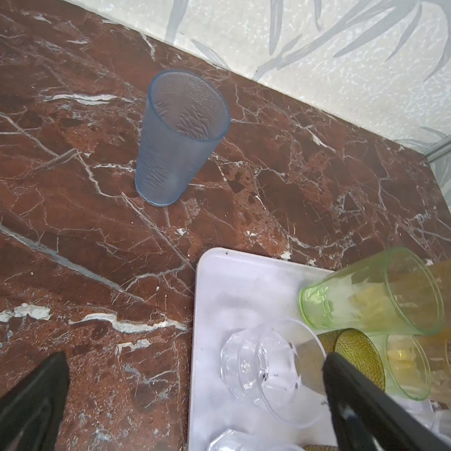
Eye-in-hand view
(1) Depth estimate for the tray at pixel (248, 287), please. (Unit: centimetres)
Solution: The tray at pixel (248, 287) sits about 34.8 cm away.
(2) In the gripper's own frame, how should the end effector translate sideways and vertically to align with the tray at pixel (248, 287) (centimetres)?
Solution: In gripper coordinates, pointing the fingers straight at the tray at pixel (248, 287) calls for a shift of 7.0 cm right and 14.1 cm down.
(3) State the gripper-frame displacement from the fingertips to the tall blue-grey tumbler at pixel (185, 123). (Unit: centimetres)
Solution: 1.4 cm left, 5.2 cm up and 26.0 cm forward to reach the tall blue-grey tumbler at pixel (185, 123).
